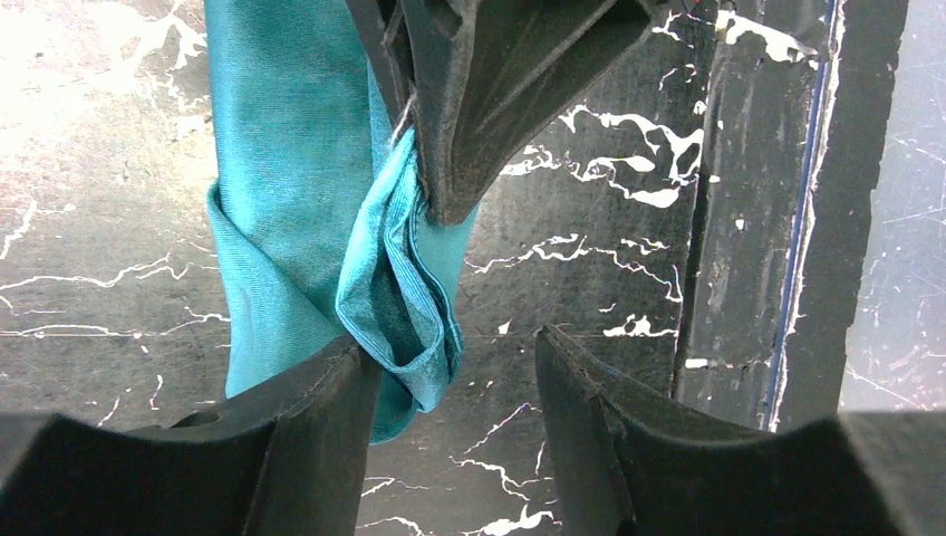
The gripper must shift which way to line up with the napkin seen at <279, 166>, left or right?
Left
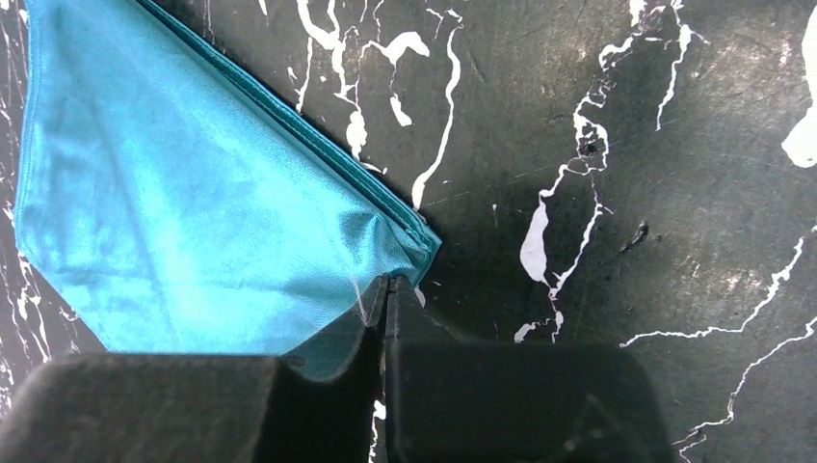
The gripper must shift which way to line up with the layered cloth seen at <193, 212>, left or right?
Left
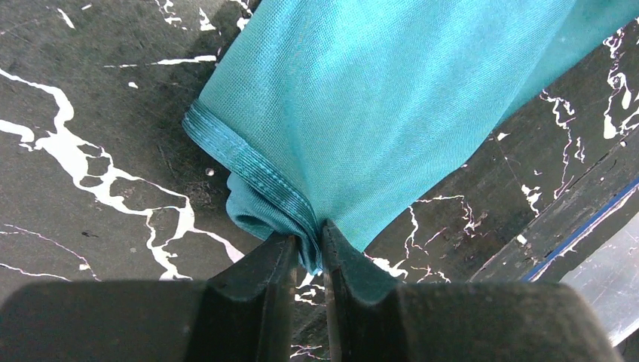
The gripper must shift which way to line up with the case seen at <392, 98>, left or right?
Right
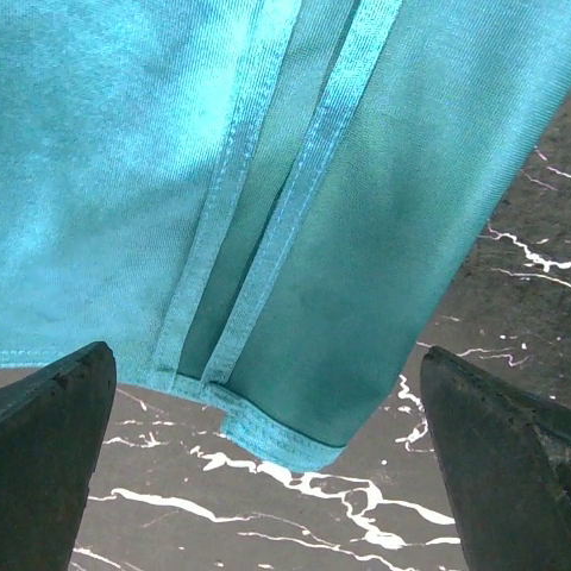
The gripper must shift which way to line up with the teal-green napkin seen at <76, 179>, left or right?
Left
